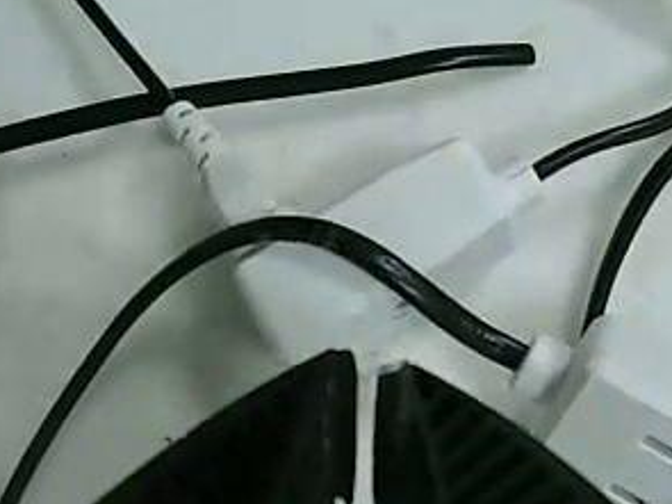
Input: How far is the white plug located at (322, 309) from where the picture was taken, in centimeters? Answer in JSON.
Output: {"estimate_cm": 18.4}
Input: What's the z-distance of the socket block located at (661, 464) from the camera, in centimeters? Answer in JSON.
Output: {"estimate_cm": 16.2}
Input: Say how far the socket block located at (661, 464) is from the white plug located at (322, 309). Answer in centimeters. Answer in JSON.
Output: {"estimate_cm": 6.3}
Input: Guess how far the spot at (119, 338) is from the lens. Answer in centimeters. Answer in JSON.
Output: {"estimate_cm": 21.3}
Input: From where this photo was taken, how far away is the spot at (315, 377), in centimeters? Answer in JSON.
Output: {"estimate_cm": 13.1}
